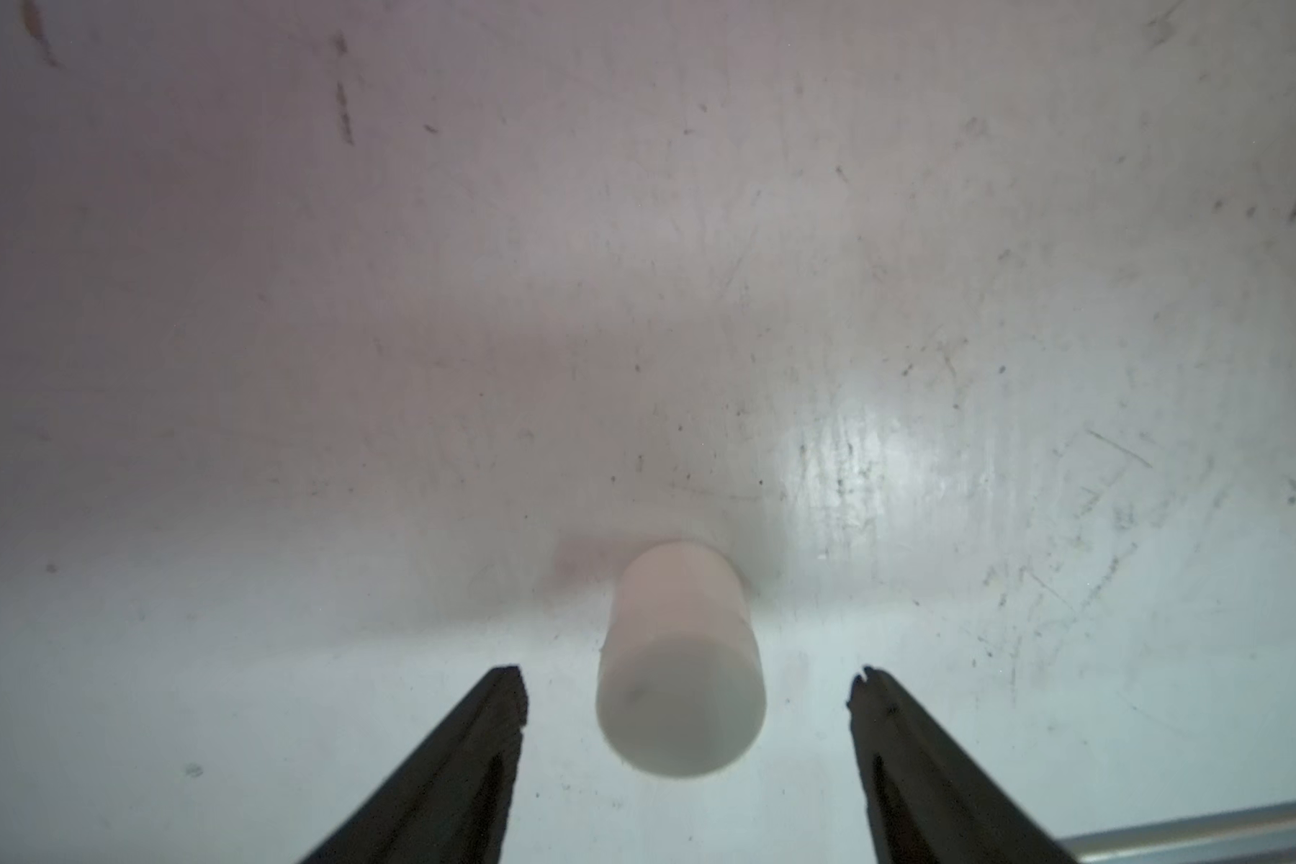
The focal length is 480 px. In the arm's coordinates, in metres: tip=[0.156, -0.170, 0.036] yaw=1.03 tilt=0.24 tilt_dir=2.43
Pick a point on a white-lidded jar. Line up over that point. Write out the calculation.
White-lidded jar: pixel (678, 700)
Where the gripper would land: (685, 697)
Error right in the picture ≈ -0.001 m
Error up in the picture ≈ 0.000 m
Picture right, in the arm's axes = (cos(yaw), sin(yaw)) = (cos(1.03), sin(1.03)) = (0.515, 0.857)
Picture up, in the arm's axes = (-sin(yaw), cos(yaw)) = (-0.857, 0.515)
Move = error right × picture right + error up × picture up = -0.001 × (0.515, 0.857) + 0.000 × (-0.857, 0.515) = (-0.001, -0.001) m
Target = tip + move = (0.156, -0.170) + (-0.001, -0.001) = (0.155, -0.171) m
Distance to move = √((-0.001)² + (-0.001)²) = 0.001 m
Lined up already (within 0.02 m)? 0.001 < 0.02, so yes
